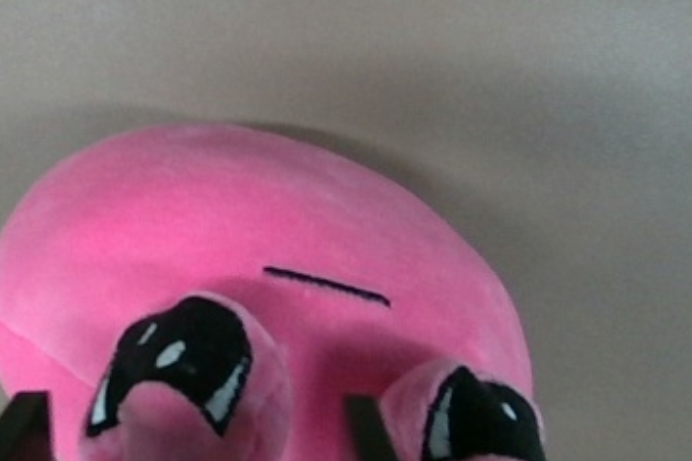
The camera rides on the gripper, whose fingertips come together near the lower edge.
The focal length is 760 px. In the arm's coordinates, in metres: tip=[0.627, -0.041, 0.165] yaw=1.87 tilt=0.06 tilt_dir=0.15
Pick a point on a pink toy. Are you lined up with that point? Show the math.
Pink toy: at (198, 284)
Going straight down, the gripper lands at: (193, 456)
Offset right in the picture ≈ 0.001 m
Offset up in the picture ≈ 0.029 m
Picture right, in the arm's axes = (cos(yaw), sin(yaw)) = (cos(1.87), sin(1.87)) = (-0.295, 0.956)
Picture up, in the arm's axes = (-sin(yaw), cos(yaw)) = (-0.956, -0.295)
Move = offset right × picture right + offset up × picture up = 0.001 × (-0.295, 0.956) + 0.029 × (-0.956, -0.295) = (-0.028, -0.008) m
Goal = tip + move = (0.627, -0.041) + (-0.028, -0.008) = (0.599, -0.049) m
Distance to move = √((-0.028)² + (-0.008)²) = 0.029 m
Lined up (within 0.02 m)? 0.029 ≥ 0.02, so no
